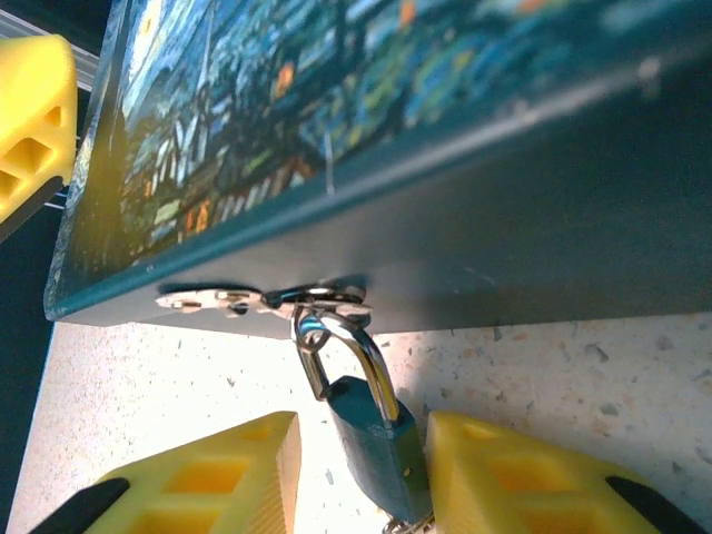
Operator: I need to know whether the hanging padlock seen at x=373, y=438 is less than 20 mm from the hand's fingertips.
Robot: yes
